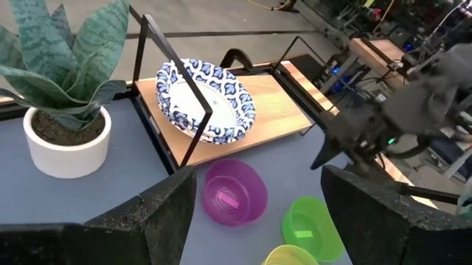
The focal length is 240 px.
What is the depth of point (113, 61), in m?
0.28
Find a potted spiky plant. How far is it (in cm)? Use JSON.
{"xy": [57, 65], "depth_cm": 25.4}
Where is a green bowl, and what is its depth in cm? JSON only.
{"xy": [308, 228], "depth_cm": 46.8}
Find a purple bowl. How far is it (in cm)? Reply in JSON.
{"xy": [234, 192], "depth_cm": 45.0}
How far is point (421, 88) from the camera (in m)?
0.31
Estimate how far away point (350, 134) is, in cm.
36.5
